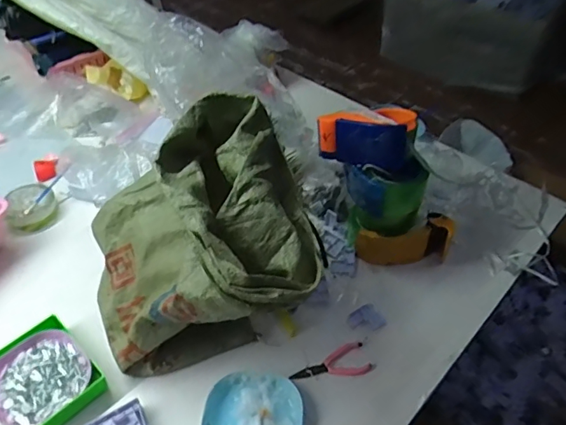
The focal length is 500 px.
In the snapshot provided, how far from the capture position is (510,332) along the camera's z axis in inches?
41.61

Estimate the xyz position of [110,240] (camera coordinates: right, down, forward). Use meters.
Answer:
(-0.252, 0.041, 0.730)

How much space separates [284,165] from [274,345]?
0.280m

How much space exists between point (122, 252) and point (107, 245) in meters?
0.028

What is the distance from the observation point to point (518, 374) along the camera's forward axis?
1007mm

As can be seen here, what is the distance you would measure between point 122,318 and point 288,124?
0.376 meters

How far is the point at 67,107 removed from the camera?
43.72 inches

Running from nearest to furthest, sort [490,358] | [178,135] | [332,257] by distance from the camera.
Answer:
1. [178,135]
2. [332,257]
3. [490,358]

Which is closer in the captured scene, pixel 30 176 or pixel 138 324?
pixel 138 324

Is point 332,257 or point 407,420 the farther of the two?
point 332,257

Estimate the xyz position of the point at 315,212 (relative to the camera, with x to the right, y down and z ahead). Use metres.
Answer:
(0.060, -0.001, 0.913)

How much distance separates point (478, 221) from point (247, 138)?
45.5 centimetres

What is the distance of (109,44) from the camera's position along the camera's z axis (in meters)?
1.099

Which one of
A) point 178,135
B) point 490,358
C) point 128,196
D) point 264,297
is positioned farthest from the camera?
point 490,358

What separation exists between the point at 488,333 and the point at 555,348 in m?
0.140

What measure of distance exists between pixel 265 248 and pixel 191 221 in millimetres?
101

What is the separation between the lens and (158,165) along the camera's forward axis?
0.621m

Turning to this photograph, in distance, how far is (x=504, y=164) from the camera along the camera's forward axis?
1204 mm

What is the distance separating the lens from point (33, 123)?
3.613 feet

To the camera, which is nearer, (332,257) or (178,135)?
(178,135)

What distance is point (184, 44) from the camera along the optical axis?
762 millimetres

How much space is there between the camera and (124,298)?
0.732 metres

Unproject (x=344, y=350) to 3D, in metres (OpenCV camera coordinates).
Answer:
(0.090, 0.204, 0.733)
